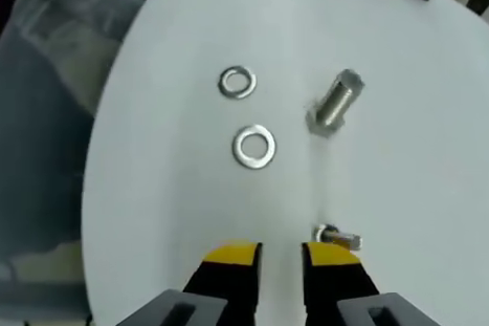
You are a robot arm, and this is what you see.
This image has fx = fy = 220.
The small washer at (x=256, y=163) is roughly 34 mm across.
